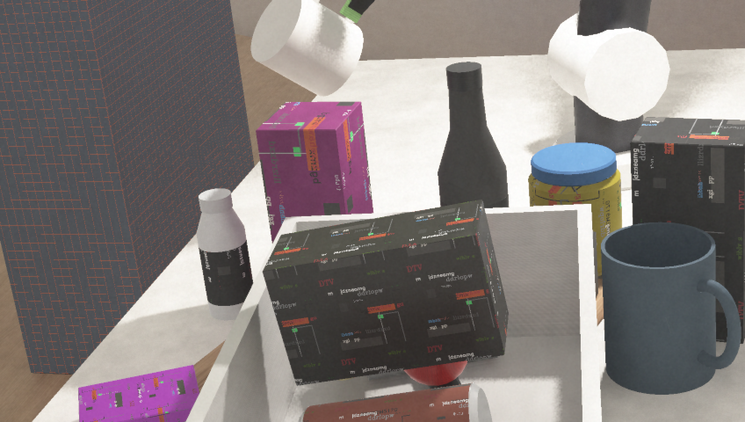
What margin of depth does the bottle at (223, 254) have over the box at (388, 294)? Report lengths in inches. No need to be exact.
11 in
What margin of depth does pixel (604, 4) have over pixel (311, 224)? Report lengths in inches. No need to be exact.
10 in
What margin of depth does pixel (227, 63) have over the mug at (663, 309)? Report lengths in inches. No need to be exact.
87 in
What margin of depth does pixel (52, 213) have over pixel (505, 185)? Report lengths in inches. No need to be exact.
62 in
Could you check if pixel (687, 45) is closer to the camera than 80 in? (Y/N)
N
Pixel (310, 258) is less than 30 in from camera, true? (Y/N)
N
How far apart, point to point, are the box at (388, 294) and the mug at (663, 309)? Report lengths in inches. No need to be exact.
9 in
